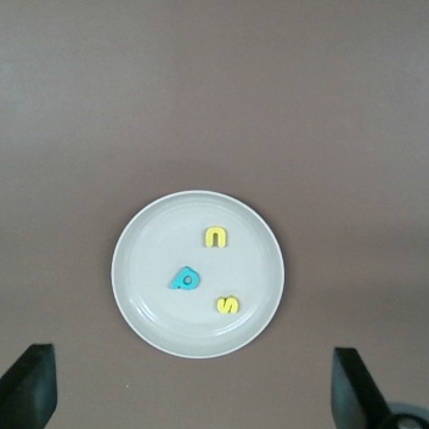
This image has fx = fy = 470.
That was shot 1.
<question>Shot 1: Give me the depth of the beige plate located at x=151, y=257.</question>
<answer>56 centimeters</answer>
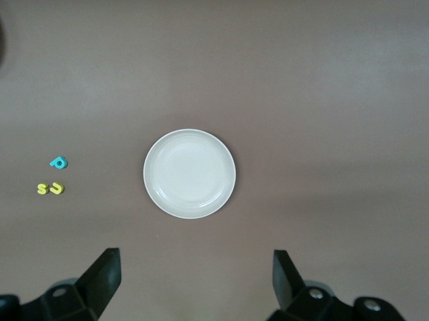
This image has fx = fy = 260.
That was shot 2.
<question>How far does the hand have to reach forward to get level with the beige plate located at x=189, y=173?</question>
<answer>41 centimeters</answer>
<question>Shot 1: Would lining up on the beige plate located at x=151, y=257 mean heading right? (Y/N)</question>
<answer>N</answer>
